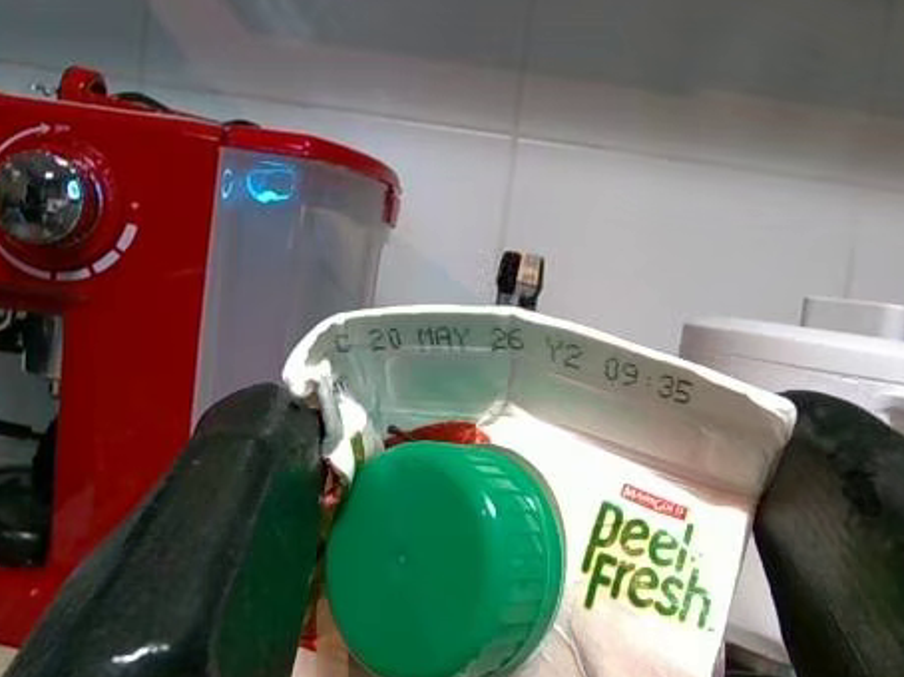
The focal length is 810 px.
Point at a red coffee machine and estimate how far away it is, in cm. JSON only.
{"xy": [154, 249], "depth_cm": 38.9}
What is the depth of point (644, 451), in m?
0.098
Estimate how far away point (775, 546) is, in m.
0.088
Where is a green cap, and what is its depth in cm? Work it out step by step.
Pixel: (447, 538)
Endpoints: (327, 564), (562, 564)
Size in the image = 562 - 327 = 235 px
Real size ≈ 2.6 cm
Depth = focal length * real size / size in the image = 810 * 2.6 / 235 = 9.0 cm
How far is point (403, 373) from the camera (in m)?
0.104
